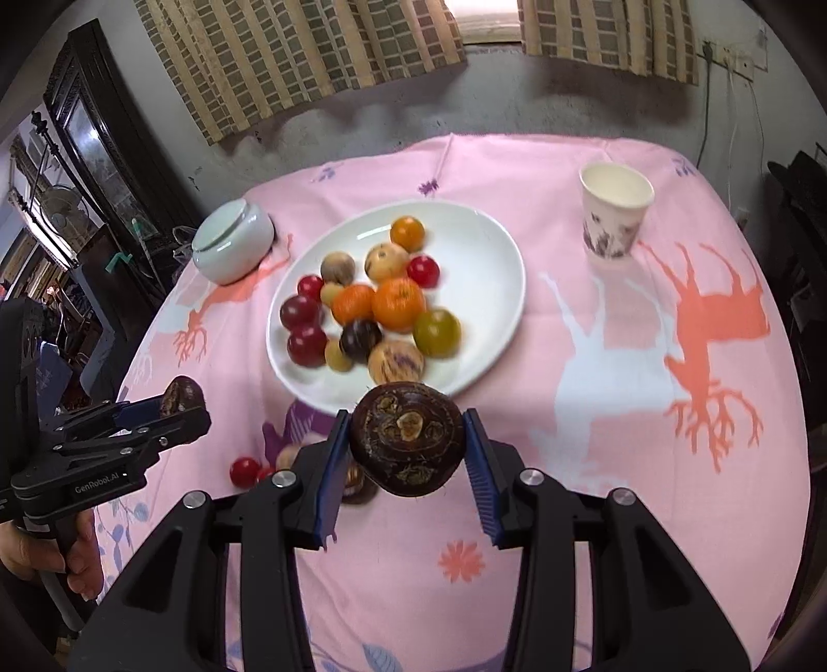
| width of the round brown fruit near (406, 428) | 43 mm |
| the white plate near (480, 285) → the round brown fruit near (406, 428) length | 213 mm |
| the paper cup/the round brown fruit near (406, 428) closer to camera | the round brown fruit |
